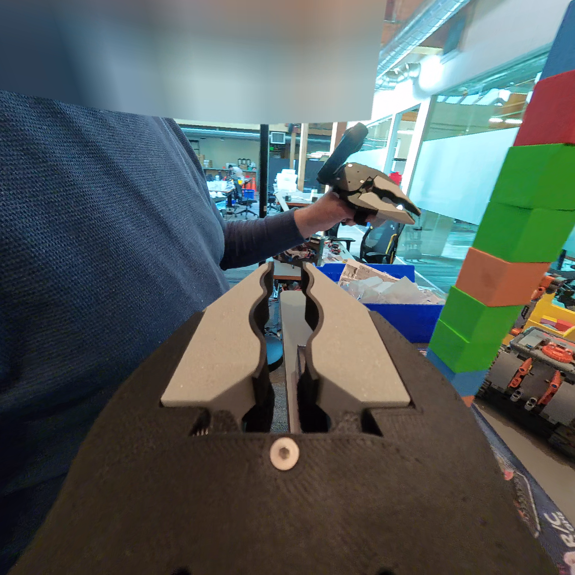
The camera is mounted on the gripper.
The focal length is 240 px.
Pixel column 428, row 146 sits 3.62 m from the camera.
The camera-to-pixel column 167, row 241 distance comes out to 0.22 m.
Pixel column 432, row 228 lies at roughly 3.51 m from the camera.
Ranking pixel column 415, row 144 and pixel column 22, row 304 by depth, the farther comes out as pixel column 415, row 144.
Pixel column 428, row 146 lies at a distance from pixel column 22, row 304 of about 4.67 m.
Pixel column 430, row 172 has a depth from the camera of 3.54 m.
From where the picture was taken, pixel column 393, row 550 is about 0.04 m away.
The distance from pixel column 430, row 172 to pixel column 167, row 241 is 4.32 m.
